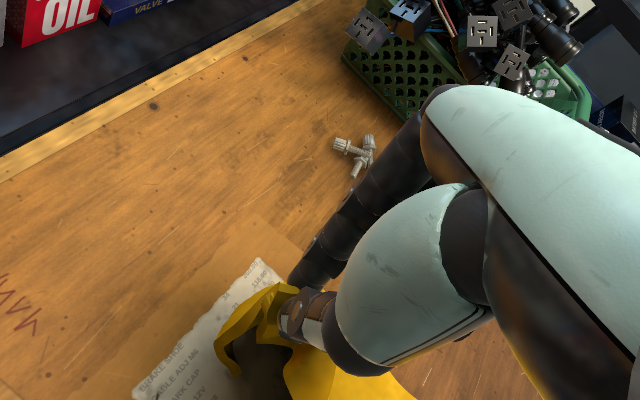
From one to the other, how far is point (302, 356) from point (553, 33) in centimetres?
33.4

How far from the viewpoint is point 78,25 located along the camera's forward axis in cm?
47.9

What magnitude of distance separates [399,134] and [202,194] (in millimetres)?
225

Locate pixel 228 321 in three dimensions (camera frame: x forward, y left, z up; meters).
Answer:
(0.228, 0.043, -0.057)

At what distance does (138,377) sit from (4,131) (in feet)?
0.836

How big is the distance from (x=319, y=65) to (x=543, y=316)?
44.5cm

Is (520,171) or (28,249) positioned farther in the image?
(28,249)

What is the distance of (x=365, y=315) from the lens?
0.342 feet

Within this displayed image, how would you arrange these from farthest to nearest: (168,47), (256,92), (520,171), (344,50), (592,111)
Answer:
(592,111) → (168,47) → (344,50) → (256,92) → (520,171)

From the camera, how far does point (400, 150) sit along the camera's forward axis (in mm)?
146

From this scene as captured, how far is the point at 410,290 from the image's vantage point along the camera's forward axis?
0.305ft

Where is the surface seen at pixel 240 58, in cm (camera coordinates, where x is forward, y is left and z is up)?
(42.8, 7.0, 12.4)

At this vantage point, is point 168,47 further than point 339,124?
Yes

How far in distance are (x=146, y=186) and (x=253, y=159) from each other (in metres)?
0.090

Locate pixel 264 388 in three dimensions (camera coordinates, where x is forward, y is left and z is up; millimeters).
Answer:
(306, 35, -118)

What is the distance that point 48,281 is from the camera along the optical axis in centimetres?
26.7

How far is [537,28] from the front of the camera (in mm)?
387

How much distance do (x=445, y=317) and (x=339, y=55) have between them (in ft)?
1.484

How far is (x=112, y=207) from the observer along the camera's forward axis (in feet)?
1.001

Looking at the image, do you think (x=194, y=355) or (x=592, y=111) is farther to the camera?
(x=592, y=111)

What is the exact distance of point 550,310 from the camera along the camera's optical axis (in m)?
0.065

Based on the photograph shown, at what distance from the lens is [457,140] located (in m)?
0.104

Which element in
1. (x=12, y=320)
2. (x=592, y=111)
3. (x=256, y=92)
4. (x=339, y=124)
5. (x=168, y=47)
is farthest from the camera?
(x=592, y=111)
